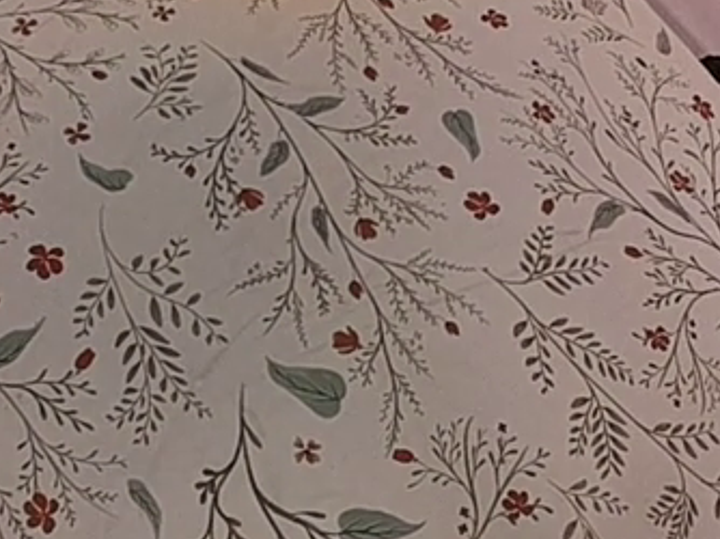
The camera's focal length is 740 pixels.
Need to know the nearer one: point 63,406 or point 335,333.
point 63,406

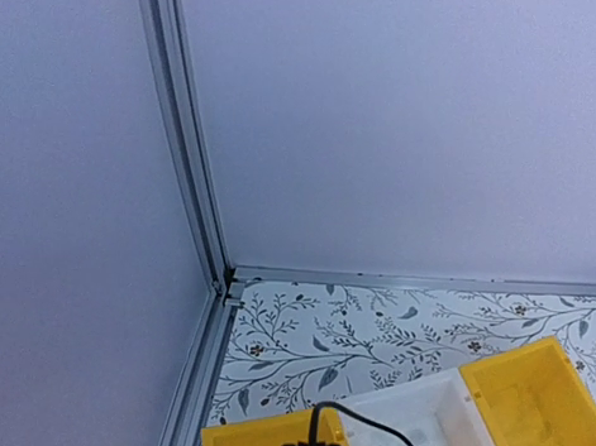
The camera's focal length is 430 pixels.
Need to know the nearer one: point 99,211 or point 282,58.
point 99,211

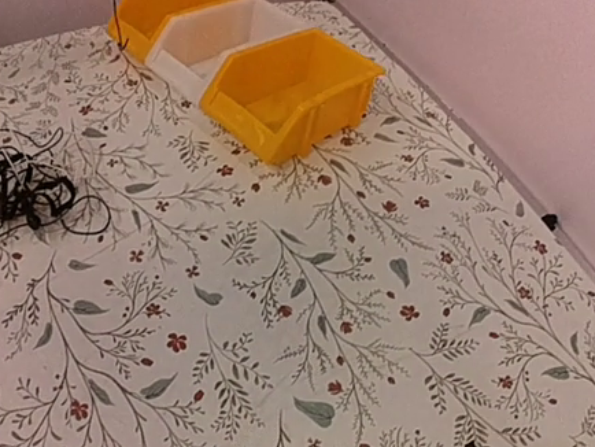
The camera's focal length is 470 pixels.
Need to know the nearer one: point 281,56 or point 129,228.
point 129,228

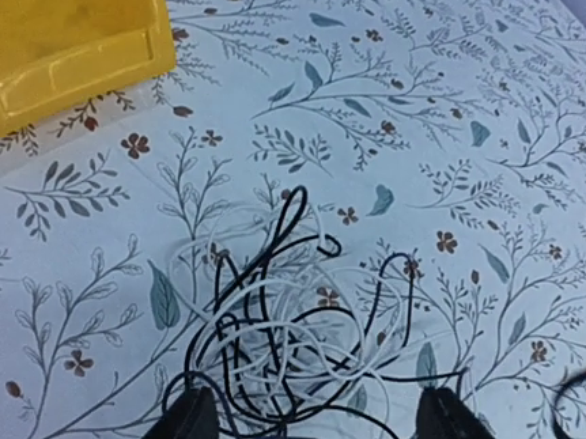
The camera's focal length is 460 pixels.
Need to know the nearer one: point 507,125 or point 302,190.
point 302,190

